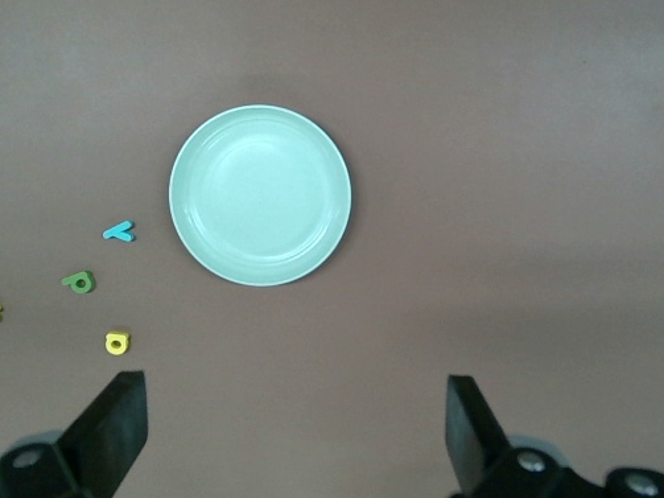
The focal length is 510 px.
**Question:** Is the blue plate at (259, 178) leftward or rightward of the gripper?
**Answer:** left

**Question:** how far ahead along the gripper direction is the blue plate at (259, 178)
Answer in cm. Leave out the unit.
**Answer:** 41.5

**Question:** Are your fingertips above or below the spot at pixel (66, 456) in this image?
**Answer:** above

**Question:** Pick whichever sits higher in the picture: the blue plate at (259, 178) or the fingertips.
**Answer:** the blue plate at (259, 178)

